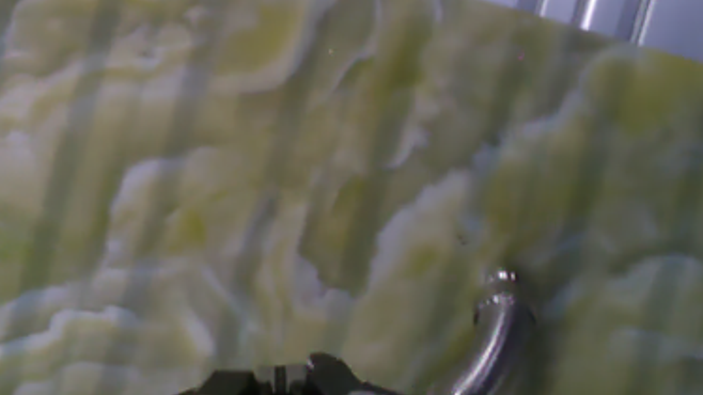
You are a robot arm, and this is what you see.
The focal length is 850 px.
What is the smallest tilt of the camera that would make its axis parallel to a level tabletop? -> around 84°
